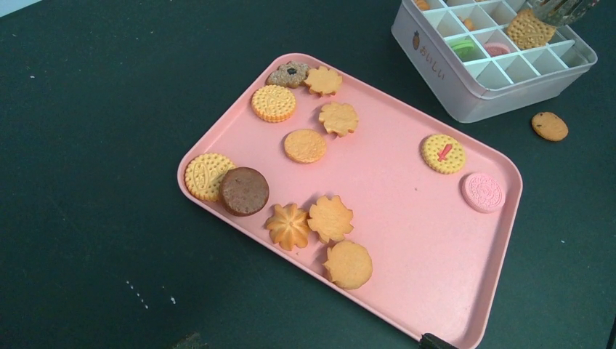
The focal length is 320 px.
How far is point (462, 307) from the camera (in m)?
0.275
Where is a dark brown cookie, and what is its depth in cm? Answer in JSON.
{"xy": [245, 188], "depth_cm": 27.9}
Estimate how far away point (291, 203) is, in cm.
29.3
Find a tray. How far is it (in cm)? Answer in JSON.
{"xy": [435, 243], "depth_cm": 29.9}
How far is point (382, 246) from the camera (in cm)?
29.3
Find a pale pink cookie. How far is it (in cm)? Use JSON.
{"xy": [481, 190], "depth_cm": 32.4}
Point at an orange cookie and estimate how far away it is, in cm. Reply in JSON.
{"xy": [338, 119], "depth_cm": 33.6}
